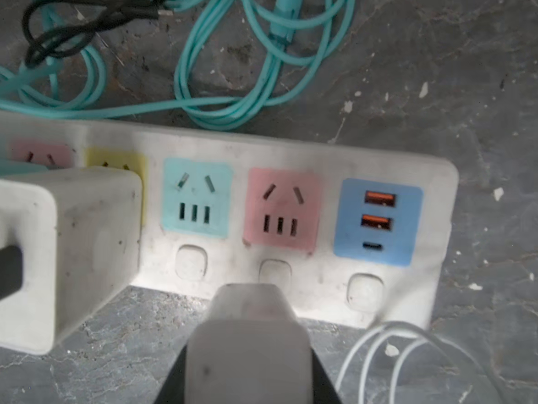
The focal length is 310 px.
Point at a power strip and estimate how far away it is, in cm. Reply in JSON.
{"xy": [440, 194], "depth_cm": 13.1}
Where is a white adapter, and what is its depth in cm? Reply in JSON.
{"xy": [58, 251], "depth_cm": 9.9}
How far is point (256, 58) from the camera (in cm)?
16.4
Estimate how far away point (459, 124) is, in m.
0.153
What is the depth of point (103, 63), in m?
0.165
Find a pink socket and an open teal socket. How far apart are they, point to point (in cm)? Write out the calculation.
Pink socket: at (282, 209), depth ≈ 14.2 cm
Open teal socket: at (195, 196), depth ≈ 14.8 cm
Gap across the image ≈ 4.2 cm
Depth gap = 14.8 − 14.2 = 0.6 cm
Straight-line distance = √(gap across the image² + depth gap²) = √(4.2² + 0.6²) = 4.2 cm
